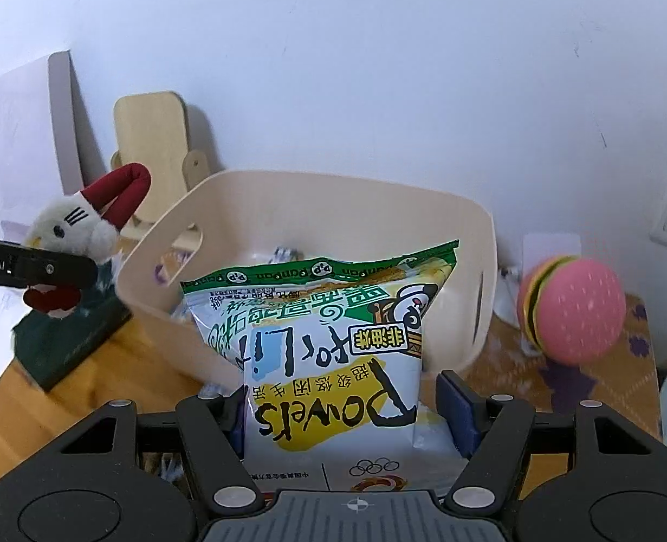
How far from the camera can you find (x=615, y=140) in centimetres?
28.8

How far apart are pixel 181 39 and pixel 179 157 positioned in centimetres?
15.7

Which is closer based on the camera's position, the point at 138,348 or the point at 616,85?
the point at 616,85

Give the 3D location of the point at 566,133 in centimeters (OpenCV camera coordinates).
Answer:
(20.6, -12.6, 30.3)

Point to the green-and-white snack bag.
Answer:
(327, 339)

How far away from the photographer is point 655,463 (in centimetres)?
4.9

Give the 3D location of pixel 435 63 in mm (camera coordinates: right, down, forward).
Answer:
(93, -199, 339)

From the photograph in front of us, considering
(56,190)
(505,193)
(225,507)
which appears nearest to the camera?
(225,507)

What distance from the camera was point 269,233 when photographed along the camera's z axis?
45.7cm

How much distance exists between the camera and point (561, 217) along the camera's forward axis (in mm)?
359

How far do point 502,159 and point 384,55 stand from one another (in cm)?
15.5

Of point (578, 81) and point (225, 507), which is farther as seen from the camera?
point (578, 81)

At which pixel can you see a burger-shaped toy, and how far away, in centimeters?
[570,316], 27.1 centimeters

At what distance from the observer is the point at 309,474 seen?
0.324 feet

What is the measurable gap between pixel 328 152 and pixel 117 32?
369 mm

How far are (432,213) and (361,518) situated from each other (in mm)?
350

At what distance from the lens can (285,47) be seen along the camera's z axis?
1.270ft

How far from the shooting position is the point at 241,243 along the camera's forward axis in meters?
0.46

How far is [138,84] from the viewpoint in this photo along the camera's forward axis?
1.597 feet

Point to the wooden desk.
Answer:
(62, 425)
